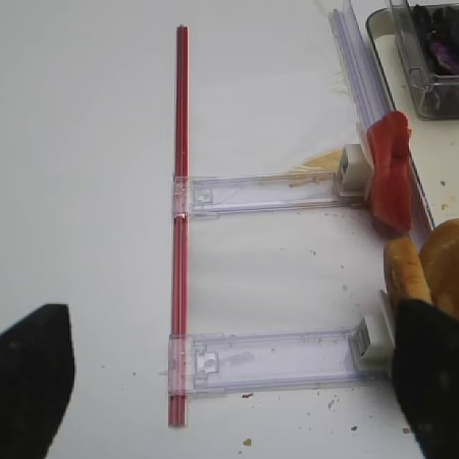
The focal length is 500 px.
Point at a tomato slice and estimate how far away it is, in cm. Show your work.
Location: (389, 199)
Edge pixels: (388, 113), (390, 225)
Apparent span = √((390 - 388)² + (225 - 113)²) = 112 px
Real span ≈ 8.2 cm
Distance from the camera = focal length · real span / apparent span = 500 · 8.2 / 112 = 36.6 cm
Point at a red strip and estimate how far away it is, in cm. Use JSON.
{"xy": [181, 226], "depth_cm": 39.2}
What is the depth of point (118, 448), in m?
0.305
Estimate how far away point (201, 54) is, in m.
0.506
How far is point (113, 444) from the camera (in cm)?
30.7
